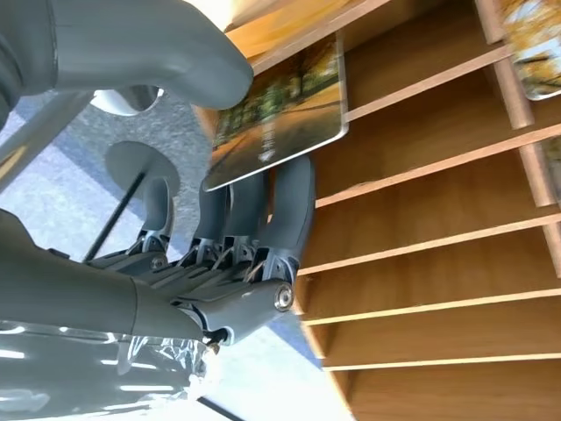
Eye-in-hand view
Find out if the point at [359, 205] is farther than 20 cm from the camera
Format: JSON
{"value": false}
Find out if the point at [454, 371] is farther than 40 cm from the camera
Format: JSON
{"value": false}
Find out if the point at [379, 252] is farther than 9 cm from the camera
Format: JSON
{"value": true}
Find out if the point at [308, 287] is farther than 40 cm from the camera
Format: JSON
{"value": false}
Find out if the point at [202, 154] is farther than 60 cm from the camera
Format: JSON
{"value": true}
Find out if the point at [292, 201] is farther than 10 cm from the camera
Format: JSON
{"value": true}
